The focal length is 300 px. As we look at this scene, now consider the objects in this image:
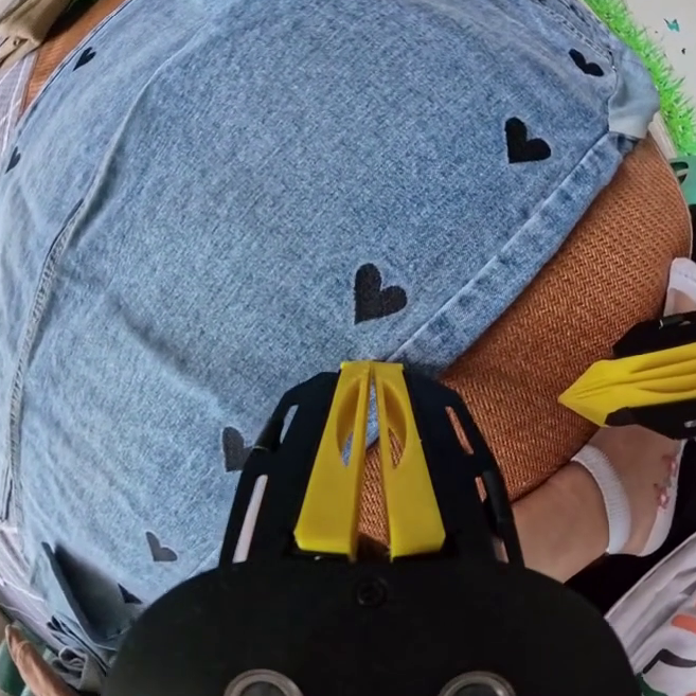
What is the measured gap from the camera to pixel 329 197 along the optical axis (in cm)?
34.0

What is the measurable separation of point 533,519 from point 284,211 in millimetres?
555

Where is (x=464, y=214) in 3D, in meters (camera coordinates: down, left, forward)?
(-0.165, -0.139, 0.326)

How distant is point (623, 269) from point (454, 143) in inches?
12.09

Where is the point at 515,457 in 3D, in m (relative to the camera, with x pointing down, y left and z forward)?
(0.160, -0.246, 0.377)

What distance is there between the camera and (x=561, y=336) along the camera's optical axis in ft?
1.103

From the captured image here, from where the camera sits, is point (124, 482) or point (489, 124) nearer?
point (489, 124)

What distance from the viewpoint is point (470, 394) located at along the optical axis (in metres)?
0.368

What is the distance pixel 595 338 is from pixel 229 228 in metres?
0.517

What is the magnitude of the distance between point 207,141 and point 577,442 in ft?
2.343

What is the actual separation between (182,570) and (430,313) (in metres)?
0.611

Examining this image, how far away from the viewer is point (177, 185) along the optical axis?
0.337 meters

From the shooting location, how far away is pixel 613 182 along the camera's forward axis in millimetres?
304

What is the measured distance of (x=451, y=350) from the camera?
1.116ft

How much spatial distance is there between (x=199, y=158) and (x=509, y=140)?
40.8cm

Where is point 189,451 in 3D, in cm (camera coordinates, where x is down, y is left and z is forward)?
(15.0, 24.0, 39.6)

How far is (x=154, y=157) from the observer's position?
0.325 meters

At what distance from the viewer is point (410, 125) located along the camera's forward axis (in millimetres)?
311

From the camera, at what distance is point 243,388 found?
14.95 inches
